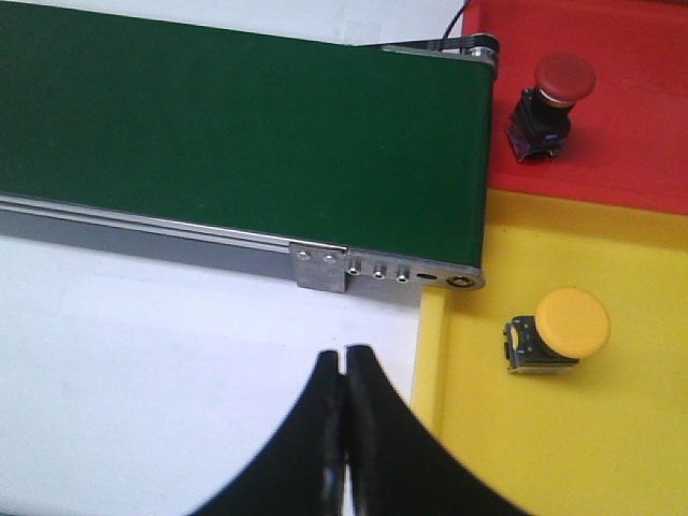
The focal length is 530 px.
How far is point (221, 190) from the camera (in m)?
0.317
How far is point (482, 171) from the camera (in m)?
0.326
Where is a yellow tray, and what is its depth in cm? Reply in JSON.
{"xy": [588, 440], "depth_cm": 32.5}
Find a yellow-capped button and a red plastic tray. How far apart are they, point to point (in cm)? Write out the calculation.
Yellow-capped button: at (572, 321), depth ≈ 27.6 cm
Red plastic tray: at (625, 153), depth ≈ 41.0 cm
Difference in the image plane ≈ 14.8 cm
Depth difference = 41.0 - 27.6 = 13.4 cm
Distance = √(difference in the image plane² + depth difference²) = √(14.8² + 13.4²) = 20.0 cm
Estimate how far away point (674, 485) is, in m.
0.314
